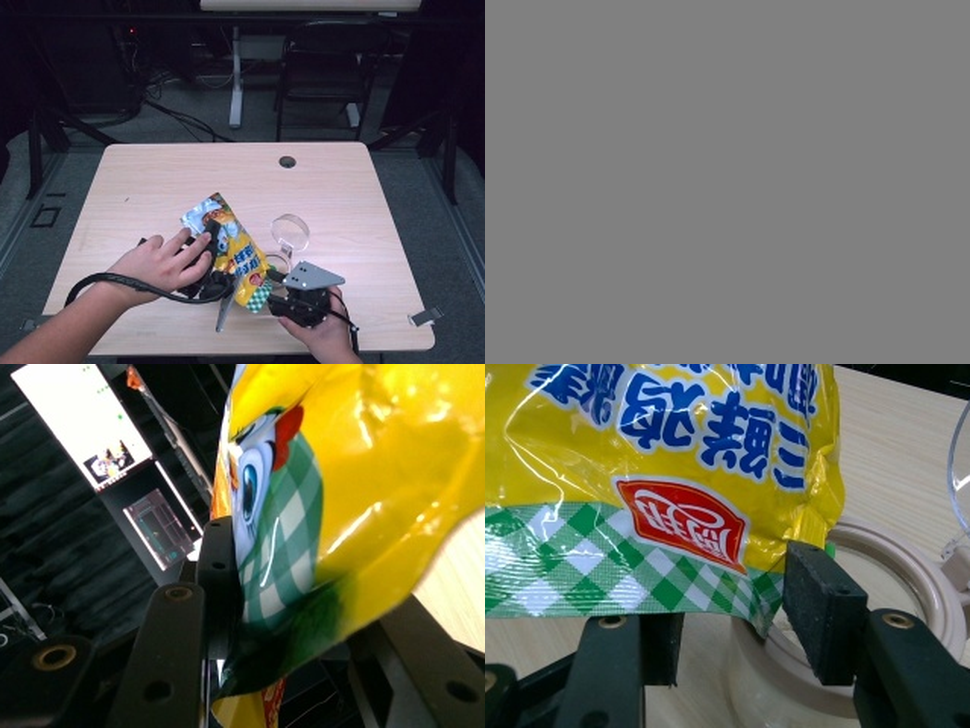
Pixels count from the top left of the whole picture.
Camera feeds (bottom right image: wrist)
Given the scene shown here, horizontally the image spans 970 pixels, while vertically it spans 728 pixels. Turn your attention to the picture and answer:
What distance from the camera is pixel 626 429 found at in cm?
9.5

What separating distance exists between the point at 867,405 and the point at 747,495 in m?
0.430

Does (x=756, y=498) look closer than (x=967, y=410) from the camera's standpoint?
Yes

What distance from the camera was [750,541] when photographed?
3.72 inches

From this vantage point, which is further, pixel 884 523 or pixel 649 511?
pixel 884 523

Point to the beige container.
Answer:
(871,592)

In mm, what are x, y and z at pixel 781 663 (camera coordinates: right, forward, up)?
(15, 96, -34)

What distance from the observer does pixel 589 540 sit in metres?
0.071

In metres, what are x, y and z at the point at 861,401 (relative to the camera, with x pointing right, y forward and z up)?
(0.179, 0.451, 0.194)

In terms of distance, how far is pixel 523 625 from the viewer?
0.690 feet

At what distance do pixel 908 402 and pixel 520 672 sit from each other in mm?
518

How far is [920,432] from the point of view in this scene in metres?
0.393

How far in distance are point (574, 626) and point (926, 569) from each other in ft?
0.653

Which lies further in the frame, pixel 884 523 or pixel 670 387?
pixel 884 523

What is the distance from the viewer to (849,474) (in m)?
0.333

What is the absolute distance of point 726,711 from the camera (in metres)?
0.179

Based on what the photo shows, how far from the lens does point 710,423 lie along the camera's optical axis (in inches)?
3.92

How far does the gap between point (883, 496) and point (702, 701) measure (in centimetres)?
24.0

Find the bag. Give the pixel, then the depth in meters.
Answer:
[614, 447], 0.096 meters
